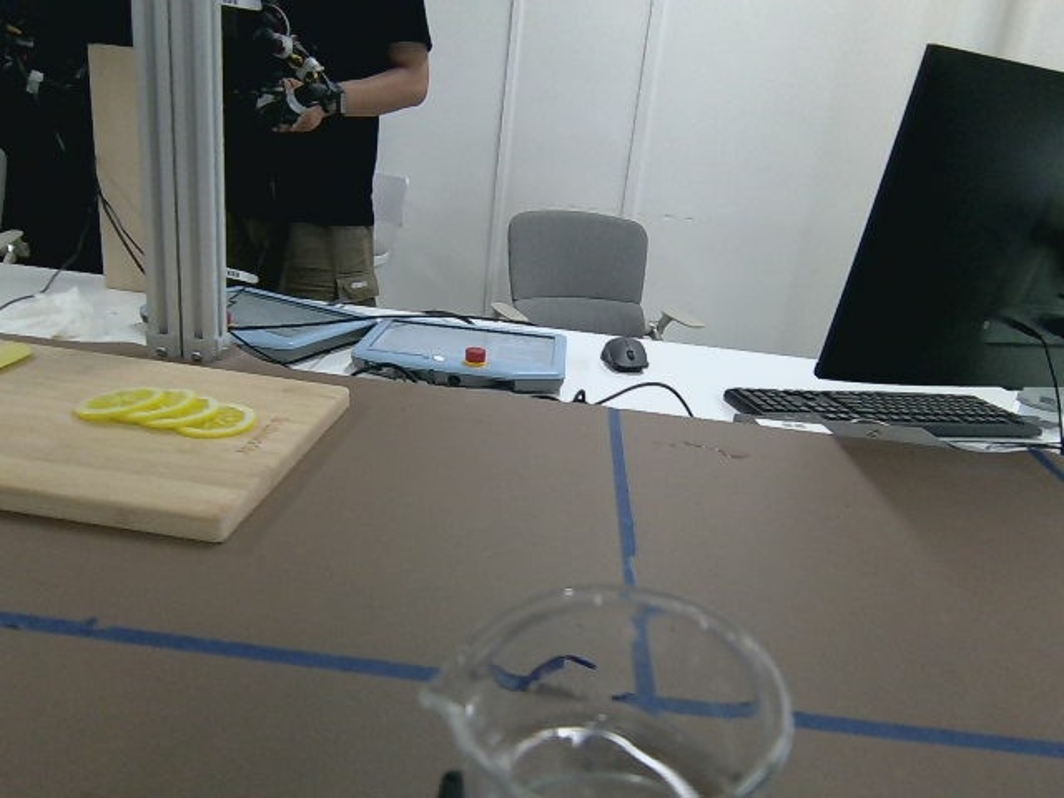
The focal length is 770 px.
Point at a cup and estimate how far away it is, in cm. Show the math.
Location: (592, 690)
Edges: (421, 692), (787, 692)
Apparent size = 787 − 421 = 366 px
Physical size ≈ 17.3 cm
Distance from the camera = focal length × physical size / apparent size = 770 × 17.3 / 366 = 36.4 cm
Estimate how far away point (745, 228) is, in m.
2.552
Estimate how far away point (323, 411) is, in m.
0.601
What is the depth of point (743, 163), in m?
2.481
